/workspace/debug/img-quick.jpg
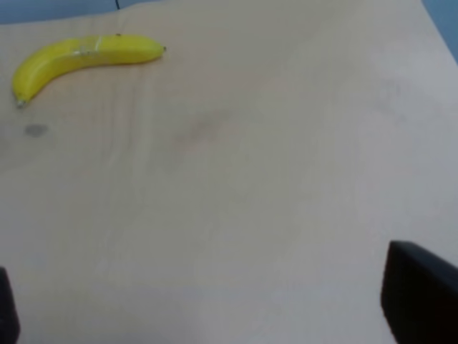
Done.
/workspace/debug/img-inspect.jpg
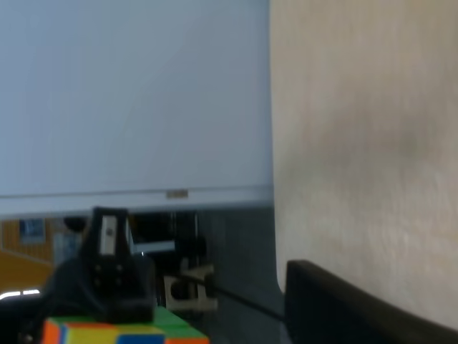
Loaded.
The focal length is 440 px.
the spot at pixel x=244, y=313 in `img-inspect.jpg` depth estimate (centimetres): 200.4
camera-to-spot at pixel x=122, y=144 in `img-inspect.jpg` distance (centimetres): 65.6
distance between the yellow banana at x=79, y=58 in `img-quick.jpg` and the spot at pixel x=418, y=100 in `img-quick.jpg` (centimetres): 40.7
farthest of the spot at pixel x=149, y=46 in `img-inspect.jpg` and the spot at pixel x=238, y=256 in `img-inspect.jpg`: spot at pixel x=238, y=256 in `img-inspect.jpg`
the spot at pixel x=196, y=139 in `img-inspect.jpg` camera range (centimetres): 68.3
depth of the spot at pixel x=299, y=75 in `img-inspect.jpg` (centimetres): 59.7
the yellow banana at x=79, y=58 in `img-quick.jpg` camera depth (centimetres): 54.5
